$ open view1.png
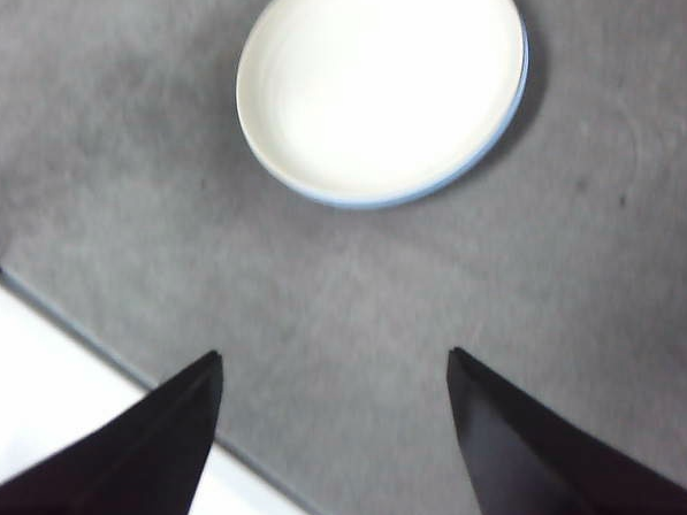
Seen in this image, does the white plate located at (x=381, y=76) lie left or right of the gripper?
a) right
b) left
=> a)
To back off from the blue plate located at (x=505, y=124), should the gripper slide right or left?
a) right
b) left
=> b)
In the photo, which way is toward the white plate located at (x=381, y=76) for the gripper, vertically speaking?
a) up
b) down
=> a)
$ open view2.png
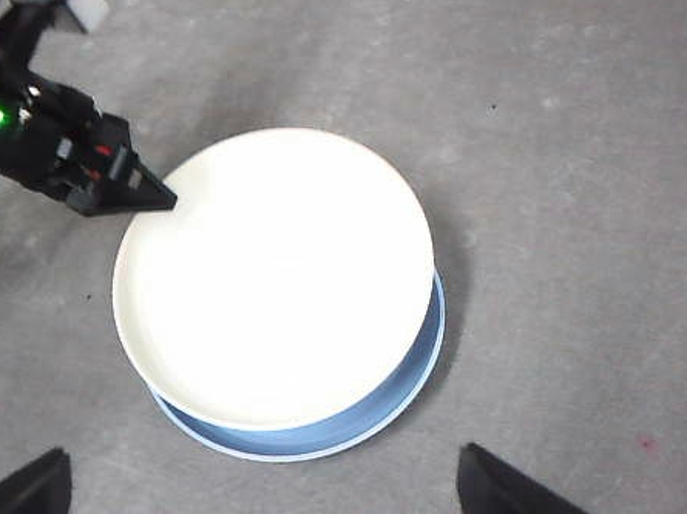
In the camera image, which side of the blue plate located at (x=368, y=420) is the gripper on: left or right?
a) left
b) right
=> a)
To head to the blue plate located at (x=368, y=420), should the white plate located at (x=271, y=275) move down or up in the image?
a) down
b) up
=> a)
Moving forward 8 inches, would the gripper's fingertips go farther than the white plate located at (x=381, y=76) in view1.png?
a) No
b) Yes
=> a)
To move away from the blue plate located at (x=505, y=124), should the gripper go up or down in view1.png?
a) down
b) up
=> a)
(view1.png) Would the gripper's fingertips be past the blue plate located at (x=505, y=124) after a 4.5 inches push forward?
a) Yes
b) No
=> b)
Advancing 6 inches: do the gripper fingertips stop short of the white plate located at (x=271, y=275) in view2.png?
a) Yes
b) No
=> a)
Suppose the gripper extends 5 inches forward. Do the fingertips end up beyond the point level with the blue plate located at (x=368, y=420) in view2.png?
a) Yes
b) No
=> b)
